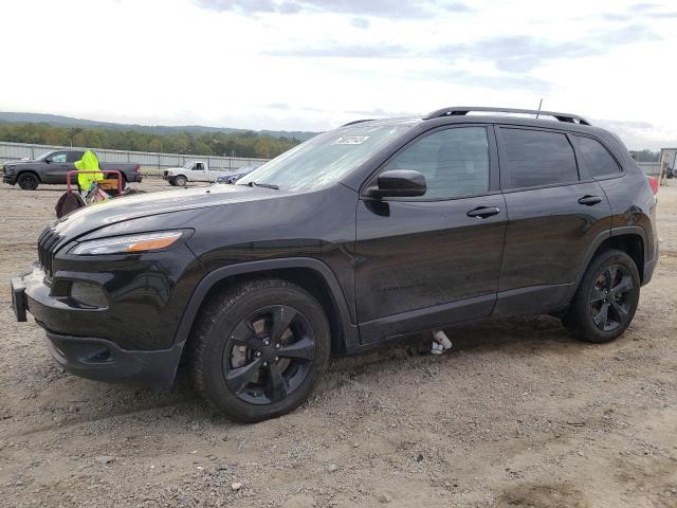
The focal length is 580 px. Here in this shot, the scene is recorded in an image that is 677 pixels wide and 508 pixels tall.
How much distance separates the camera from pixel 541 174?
4.38m

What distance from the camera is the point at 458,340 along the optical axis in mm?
4840

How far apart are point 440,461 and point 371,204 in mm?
1511

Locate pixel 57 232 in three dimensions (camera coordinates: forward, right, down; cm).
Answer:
(333, -162, -12)

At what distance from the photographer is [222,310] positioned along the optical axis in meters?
3.07

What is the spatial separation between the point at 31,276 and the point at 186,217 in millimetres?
1195

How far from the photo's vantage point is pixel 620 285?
15.9 ft

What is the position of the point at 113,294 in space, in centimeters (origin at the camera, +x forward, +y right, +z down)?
(288, -112, 20)

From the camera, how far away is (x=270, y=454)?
298 cm

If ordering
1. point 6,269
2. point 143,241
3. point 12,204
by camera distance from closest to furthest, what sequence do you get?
1. point 143,241
2. point 6,269
3. point 12,204

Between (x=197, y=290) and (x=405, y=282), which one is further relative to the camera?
(x=405, y=282)

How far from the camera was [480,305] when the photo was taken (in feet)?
13.3

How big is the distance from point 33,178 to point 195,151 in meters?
41.1

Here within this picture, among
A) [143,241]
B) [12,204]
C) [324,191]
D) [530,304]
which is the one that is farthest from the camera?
[12,204]

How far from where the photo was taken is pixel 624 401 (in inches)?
146

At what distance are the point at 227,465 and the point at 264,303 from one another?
2.78ft

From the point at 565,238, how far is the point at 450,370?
4.40ft

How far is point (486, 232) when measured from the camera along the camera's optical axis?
3.94 meters

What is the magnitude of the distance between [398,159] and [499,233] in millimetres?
914

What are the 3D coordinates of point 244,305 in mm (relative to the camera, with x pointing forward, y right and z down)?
(3115, -504, 276)

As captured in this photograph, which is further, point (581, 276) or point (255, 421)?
point (581, 276)

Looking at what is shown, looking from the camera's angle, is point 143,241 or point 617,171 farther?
point 617,171

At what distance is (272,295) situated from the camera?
319 centimetres
